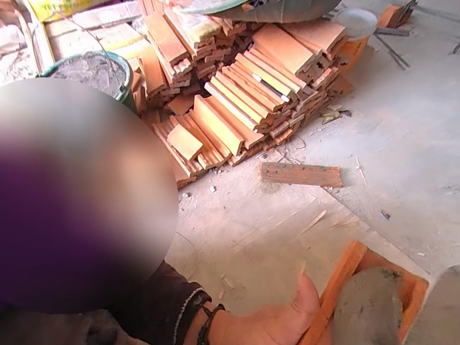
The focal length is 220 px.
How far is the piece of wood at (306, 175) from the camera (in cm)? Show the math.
Edge pixels: (260, 171), (341, 177)
Physical size across the line of sight ≈ 23.2 cm
Size in the image = √((341 - 260)² + (177 - 171)²) = 81 px
Distance = focal length × physical size / size in the image = 220 × 23.2 / 81 = 63.0 cm
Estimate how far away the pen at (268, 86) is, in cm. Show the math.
Edge pixels: (252, 73), (289, 101)
Physical size across the line of sight ≈ 13.1 cm
Size in the image = √((289 - 252)² + (101 - 73)²) = 46 px
Distance = focal length × physical size / size in the image = 220 × 13.1 / 46 = 62.7 cm
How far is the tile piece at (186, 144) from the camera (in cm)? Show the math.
Edge pixels: (171, 131), (197, 154)
Physical size across the line of sight ≈ 10.1 cm
Size in the image = √((197 - 171)² + (154 - 131)²) = 35 px
Distance = focal length × physical size / size in the image = 220 × 10.1 / 35 = 63.5 cm
